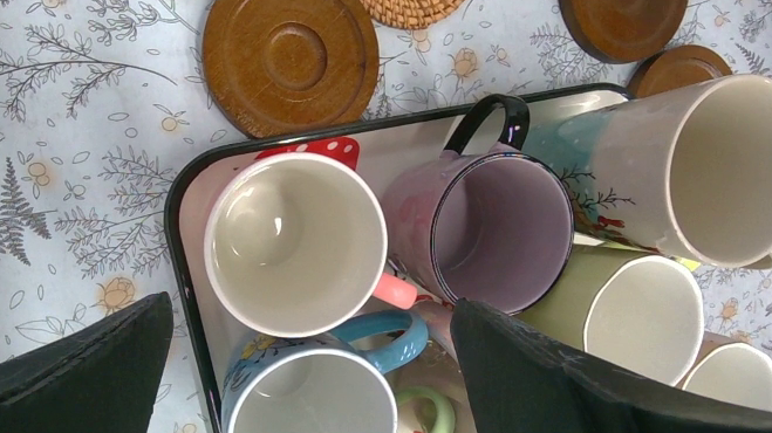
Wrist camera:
is the gripper right of the purple cup
no
Range to the tray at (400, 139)?
roughly 33.4 centimetres
For this frame, decide whether the end effector is aligned with the round mid-brown coaster at (288, 52) to within 2 centimetres.
no
what depth is the purple cup at
roughly 34.7 centimetres
Is the arm lined up on the tray, give or take 4.1 centimetres?
no
Compute the distance along the gripper's forward axis from the finger tips to the round mid-brown coaster at (288, 52).
roughly 21.0 centimetres
